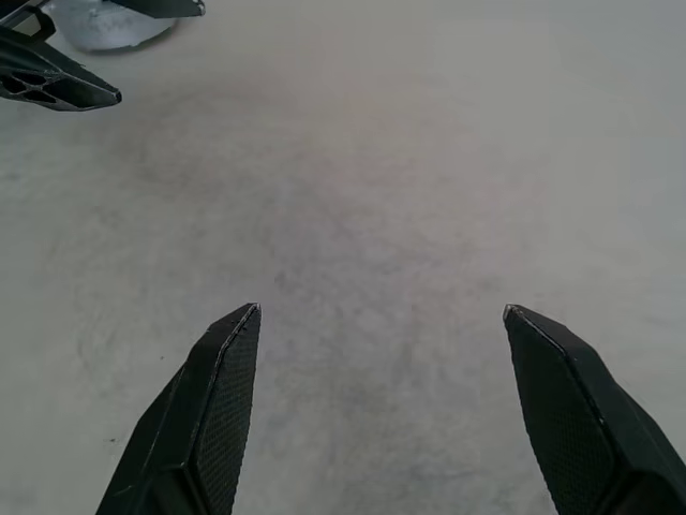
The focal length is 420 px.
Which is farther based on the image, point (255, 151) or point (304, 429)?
point (255, 151)

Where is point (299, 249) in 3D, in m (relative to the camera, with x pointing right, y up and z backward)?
(-0.017, 0.002, -0.187)

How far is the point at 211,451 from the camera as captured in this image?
6.8 centimetres

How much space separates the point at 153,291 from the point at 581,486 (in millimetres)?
159

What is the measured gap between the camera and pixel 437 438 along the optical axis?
0.134 m

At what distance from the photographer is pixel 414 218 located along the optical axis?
192mm

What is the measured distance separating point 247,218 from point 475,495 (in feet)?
0.464

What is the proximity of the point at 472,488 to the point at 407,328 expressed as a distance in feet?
0.185

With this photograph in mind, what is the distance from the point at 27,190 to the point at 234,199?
115 millimetres

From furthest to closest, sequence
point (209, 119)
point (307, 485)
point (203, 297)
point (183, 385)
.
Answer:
point (209, 119) > point (203, 297) > point (307, 485) > point (183, 385)

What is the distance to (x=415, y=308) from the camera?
166mm

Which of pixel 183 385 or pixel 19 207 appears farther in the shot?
pixel 19 207

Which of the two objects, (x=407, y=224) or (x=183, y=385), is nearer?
(x=183, y=385)

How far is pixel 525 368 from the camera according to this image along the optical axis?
92mm

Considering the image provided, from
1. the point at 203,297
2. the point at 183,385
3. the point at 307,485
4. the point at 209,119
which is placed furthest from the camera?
the point at 209,119

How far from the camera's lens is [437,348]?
154 millimetres

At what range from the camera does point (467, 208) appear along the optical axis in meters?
0.192

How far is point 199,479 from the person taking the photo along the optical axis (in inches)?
2.48

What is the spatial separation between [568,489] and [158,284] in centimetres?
15.7

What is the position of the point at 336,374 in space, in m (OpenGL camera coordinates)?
(0.000, -0.043, -0.151)

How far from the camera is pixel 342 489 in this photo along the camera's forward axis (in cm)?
12.7

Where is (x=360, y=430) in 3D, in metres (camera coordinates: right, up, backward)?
(0.008, -0.058, -0.138)
